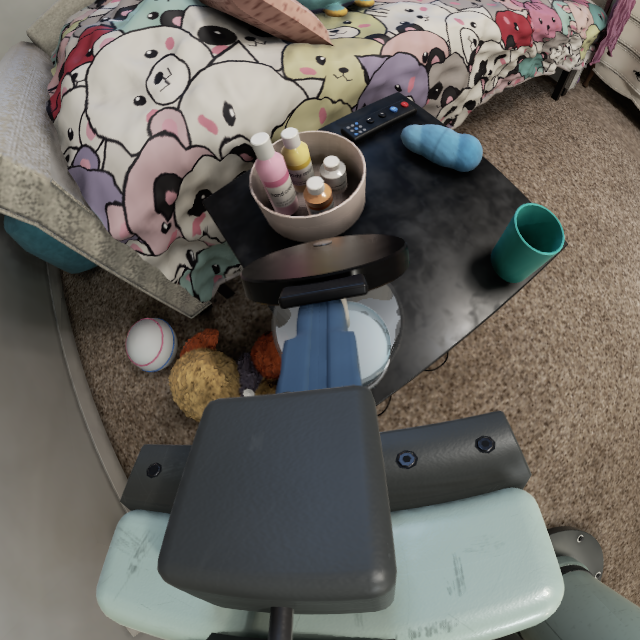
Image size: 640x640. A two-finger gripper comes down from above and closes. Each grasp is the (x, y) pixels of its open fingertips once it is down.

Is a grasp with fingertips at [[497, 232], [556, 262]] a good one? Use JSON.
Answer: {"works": true}

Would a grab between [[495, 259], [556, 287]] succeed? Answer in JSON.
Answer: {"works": false, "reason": "slips"}

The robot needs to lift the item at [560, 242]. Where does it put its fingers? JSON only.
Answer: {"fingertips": [[504, 215], [554, 264]]}

